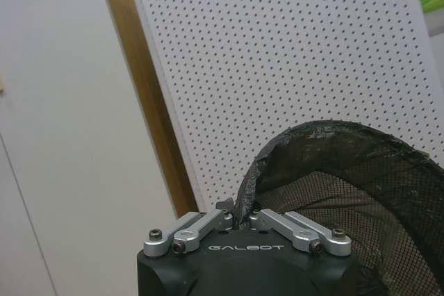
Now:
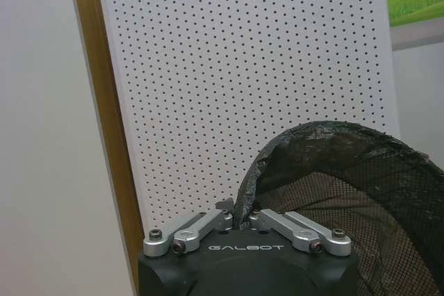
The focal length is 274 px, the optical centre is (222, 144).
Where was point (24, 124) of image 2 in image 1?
[87, 164]
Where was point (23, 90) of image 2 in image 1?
[83, 133]
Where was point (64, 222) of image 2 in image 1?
[133, 251]
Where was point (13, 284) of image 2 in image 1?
out of view
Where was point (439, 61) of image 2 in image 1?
out of view
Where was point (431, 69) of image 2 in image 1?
out of view
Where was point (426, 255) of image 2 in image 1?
moved
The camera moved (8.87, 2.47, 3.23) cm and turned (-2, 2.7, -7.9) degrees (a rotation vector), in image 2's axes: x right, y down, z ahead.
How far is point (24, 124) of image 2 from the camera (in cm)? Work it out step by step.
In image 1: (87, 164)
Lens distortion: small
Without the rotation = (87, 164) rotated by (2, -2.7, 7.9) degrees = (70, 135)
Disparity in x = 70 - 24 = 46 px
Pixels from centre = 70 - 222 = -152 px
Depth = (focal length * move right - pixels from centre * move ahead) / disparity = (274 * 8.87 - (-152) * 3.23) / 46 = (2430.38 - (-490.96)) / 46 = 2921.34 / 46 = 63.5 cm
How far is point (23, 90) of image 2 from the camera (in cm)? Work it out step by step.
In image 1: (83, 133)
Lens distortion: small
Without the rotation = (83, 133) rotated by (2, -2.7, 7.9) degrees = (70, 103)
Disparity in x = 70 - 23 = 47 px
Pixels from centre = 70 - 222 = -152 px
Depth = (focal length * move right - pixels from centre * move ahead) / disparity = (274 * 8.87 - (-152) * 3.23) / 47 = (2430.38 - (-490.96)) / 47 = 2921.34 / 47 = 62.2 cm
